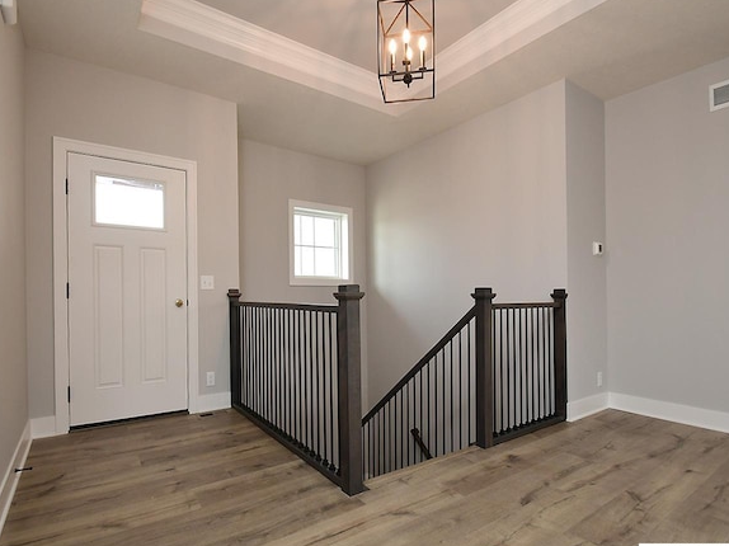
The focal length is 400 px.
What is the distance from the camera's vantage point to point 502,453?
8.23 feet

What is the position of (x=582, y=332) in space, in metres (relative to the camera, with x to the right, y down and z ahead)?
(1.87, 0.51, 3.36)

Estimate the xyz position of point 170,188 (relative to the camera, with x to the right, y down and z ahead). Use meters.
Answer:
(-1.65, -0.72, 3.49)

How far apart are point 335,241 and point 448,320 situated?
6.88 ft

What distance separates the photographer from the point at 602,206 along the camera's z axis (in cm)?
358

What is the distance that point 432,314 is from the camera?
15.1 feet

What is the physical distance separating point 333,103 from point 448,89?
1080mm

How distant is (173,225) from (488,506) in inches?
124

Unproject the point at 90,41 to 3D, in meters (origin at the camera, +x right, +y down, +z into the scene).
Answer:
(-1.93, -1.64, 2.91)

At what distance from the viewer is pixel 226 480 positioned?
2.22 meters

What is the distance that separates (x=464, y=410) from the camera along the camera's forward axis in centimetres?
411

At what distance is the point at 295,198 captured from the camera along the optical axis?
5174 mm

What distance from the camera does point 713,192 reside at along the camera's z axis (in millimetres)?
2973

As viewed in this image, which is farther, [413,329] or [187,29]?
[413,329]

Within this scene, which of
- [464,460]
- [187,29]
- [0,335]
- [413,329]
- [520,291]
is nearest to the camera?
[0,335]

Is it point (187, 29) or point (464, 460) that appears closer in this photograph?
point (464, 460)

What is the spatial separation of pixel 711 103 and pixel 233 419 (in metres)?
4.51

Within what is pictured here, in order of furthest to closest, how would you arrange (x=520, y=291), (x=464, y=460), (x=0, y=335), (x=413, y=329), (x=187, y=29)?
1. (x=413, y=329)
2. (x=520, y=291)
3. (x=187, y=29)
4. (x=464, y=460)
5. (x=0, y=335)

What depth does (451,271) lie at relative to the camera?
4355 mm

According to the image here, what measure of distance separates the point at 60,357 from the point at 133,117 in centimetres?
195

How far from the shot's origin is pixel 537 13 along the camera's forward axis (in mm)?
2767

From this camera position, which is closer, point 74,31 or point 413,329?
point 74,31

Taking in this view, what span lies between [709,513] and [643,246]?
87.1 inches
